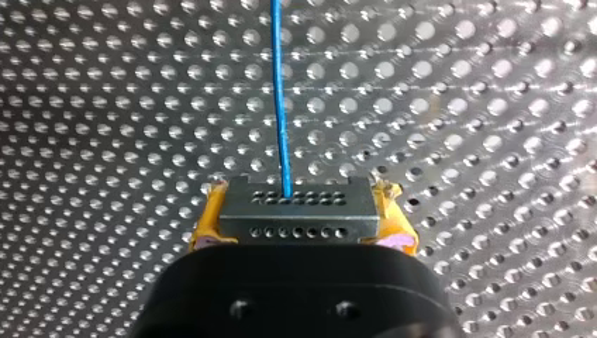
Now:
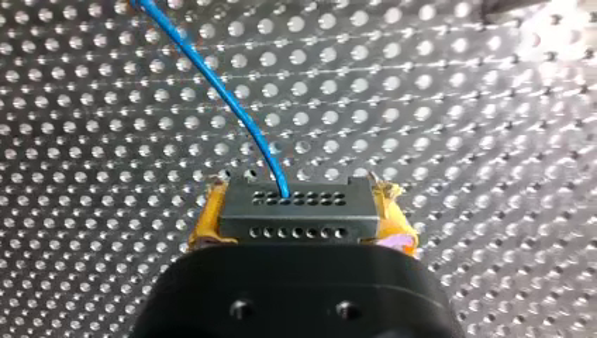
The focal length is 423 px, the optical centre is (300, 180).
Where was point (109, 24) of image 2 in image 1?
[400, 47]
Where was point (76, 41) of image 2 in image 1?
[348, 66]
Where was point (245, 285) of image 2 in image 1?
on the gripper
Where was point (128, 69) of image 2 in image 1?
[415, 105]
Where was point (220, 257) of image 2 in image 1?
on the gripper
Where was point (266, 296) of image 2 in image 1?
on the gripper
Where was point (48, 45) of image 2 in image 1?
[309, 69]
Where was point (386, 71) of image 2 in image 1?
out of view
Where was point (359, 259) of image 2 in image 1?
on the gripper
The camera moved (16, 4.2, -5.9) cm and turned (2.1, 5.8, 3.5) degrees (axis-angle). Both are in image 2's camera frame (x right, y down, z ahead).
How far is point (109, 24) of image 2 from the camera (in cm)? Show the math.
Match in image 1: (400, 47)
Lens distortion: small
Without the rotation = (400, 47) rotated by (-2.1, -5.8, -3.5) degrees = (347, 62)
Shift in x = 347 − 109 = 238 px
Pixels from centre = 347 − 300 = 47 px
Depth = (focal length × move right − pixels from centre × move ahead) / shift = (423 × 16 − 47 × (-5.9)) / 238 = (6768 − (-277.3)) / 238 = 7045.3 / 238 = 29.6 cm
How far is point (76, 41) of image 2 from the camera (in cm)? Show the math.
Match in image 1: (348, 66)
Lens distortion: small
Without the rotation = (348, 66) rotated by (-2.1, -5.8, -3.5) degrees = (298, 82)
Shift in x = 298 − 76 = 222 px
Pixels from centre = 298 − 300 = -2 px
Depth = (focal length × move right − pixels from centre × move ahead) / shift = (423 × 16 − (-2) × (-5.9)) / 222 = (6768 − 11.8) / 222 = 6756.2 / 222 = 30.4 cm
